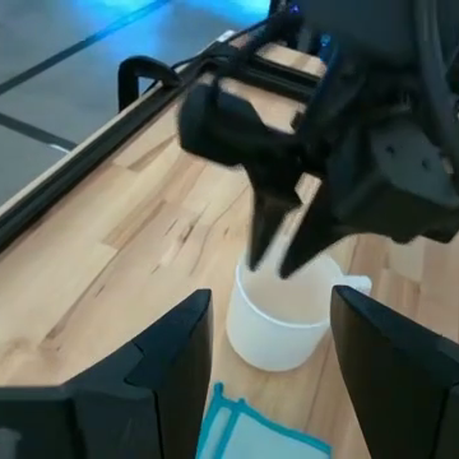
Q1. how far forward must the claw go to be level with the white mug
A rough figure will do.
A1. Looks like 17 cm.

Q2. How far to the left or right of where the gripper is pointing is the white mug? A rough figure will do.
A2. Just about 2 cm to the right.

